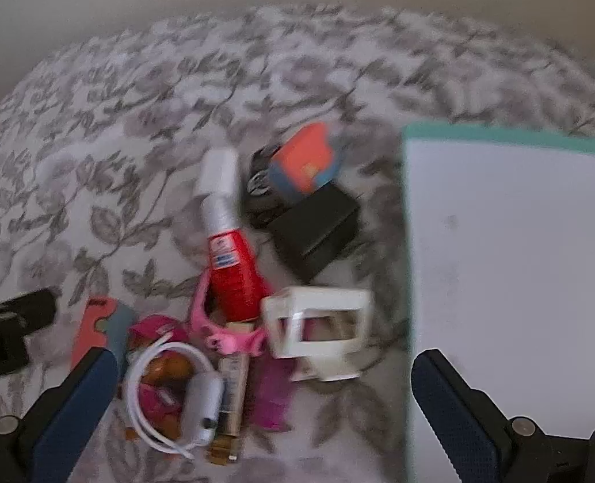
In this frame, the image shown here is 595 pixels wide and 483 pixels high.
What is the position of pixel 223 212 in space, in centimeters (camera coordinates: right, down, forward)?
(-4.3, -1.7, 20.2)

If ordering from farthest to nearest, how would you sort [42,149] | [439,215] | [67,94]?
[67,94], [42,149], [439,215]

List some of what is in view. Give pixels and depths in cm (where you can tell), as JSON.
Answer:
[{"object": "bottle", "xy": [233, 273], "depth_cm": 19.6}, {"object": "cable", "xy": [133, 394]}, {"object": "tray", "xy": [424, 302], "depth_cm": 19.9}]

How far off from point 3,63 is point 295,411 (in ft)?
4.289

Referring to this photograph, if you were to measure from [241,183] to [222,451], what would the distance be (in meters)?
0.171

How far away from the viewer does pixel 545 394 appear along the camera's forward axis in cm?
15.5

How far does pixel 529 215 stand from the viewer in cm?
21.6

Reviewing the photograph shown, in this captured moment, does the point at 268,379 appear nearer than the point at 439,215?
Yes

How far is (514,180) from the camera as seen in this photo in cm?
23.2

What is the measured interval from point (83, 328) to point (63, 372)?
1.86 inches

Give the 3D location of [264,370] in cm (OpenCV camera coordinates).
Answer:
(-1.7, 7.1, 18.7)

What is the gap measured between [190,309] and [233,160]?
0.107m

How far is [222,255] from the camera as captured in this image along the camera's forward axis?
0.196m

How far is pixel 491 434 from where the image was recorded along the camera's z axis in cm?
6.3

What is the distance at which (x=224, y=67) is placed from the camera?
37.4 centimetres

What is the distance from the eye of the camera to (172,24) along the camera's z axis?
1.644 ft

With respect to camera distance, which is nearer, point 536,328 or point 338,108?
point 536,328

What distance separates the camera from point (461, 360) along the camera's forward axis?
177mm
